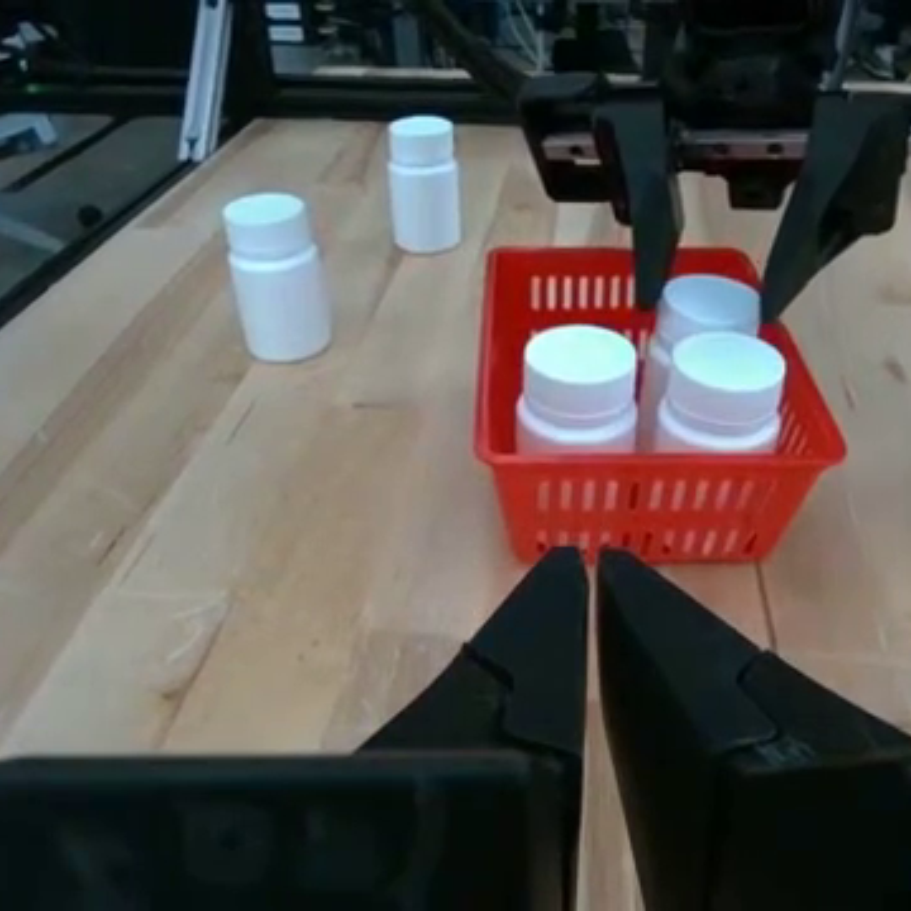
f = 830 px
i wonder if the cap located at (266, 216) is wider than 2 centimeters
Yes.
Confirm or deny: the bottle located at (575, 406) is wider than 6.7 centimeters.
No.
Camera-wise, the cap located at (266, 216) or the red basket, which is closer?
The red basket.
